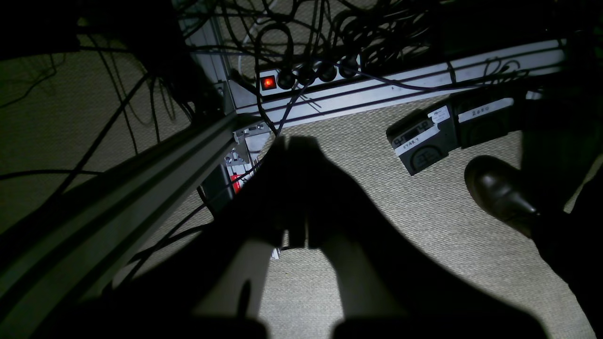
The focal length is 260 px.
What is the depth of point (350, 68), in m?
0.515
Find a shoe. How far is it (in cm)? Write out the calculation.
Position in the image: (500, 191)
Endpoints: (490, 215), (517, 169)
Apparent size = √((517 - 490)² + (215 - 169)²) = 53 px
True size ≈ 12.9 cm
Depth = focal length × true size / apparent size = 260 × 12.9 / 53 = 63.3 cm
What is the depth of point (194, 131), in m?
0.394
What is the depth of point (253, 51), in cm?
59.0
